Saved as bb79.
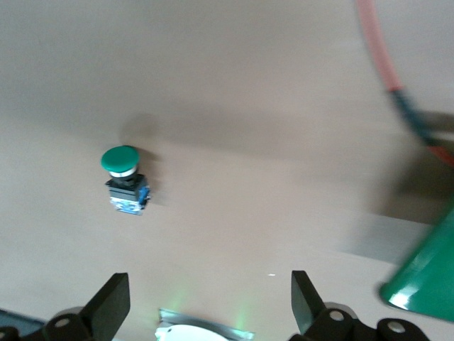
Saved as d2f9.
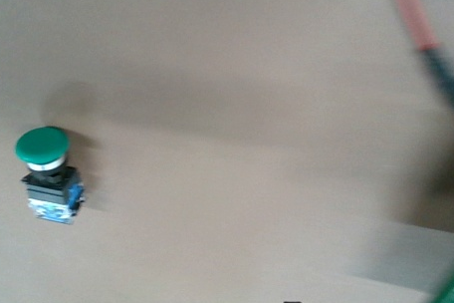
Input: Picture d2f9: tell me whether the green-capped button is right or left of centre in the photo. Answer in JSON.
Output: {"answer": "left"}
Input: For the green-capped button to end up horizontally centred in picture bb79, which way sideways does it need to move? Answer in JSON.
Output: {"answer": "right"}
